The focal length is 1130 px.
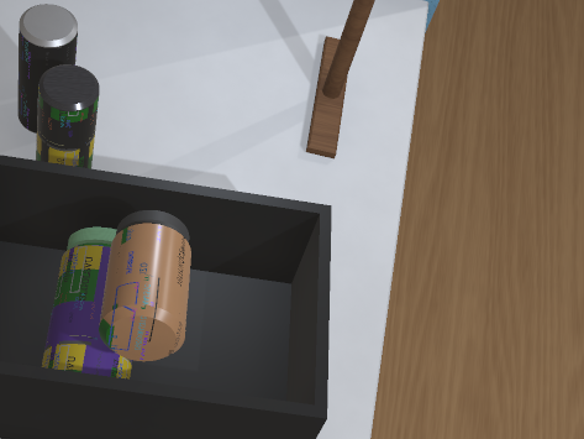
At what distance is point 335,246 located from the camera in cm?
110.2

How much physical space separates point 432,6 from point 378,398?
74.7 centimetres

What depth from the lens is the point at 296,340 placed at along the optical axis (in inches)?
38.86

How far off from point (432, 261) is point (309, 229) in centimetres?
106.7

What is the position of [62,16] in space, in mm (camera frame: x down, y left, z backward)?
(-184, 208, -1017)

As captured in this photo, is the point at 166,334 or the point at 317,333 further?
the point at 317,333

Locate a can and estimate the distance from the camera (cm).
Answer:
(42,53), 100.5 cm

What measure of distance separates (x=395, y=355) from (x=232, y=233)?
3.135ft

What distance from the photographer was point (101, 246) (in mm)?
935

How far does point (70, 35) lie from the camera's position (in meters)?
1.01

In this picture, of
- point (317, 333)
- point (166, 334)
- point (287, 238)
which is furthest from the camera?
point (287, 238)

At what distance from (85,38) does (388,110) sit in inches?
12.99

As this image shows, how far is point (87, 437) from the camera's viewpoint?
0.91 meters

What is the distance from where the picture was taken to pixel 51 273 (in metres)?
1.01

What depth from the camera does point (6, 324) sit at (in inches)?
38.45

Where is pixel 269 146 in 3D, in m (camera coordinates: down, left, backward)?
(-0.074, 0.023, -1.155)

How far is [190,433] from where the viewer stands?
0.89 m
